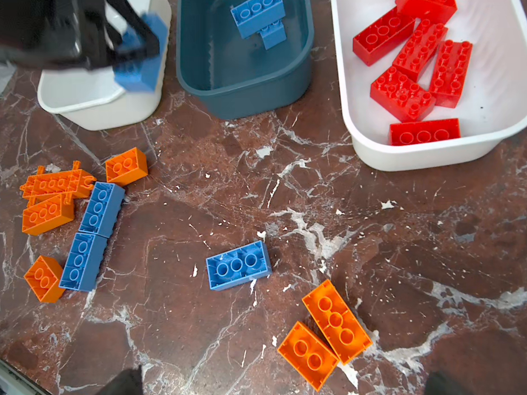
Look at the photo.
To push the white tub at pixel (500,104) off the nearer of the photo's left and right edges, which side of it do I poke, left or right?
A: right
B: left
-> B: left
For a person standing where the camera is and facing the same way, which hand, right or left, is nearer to the white tub at pixel (500,104)?
A: left
B: right
-> B: right
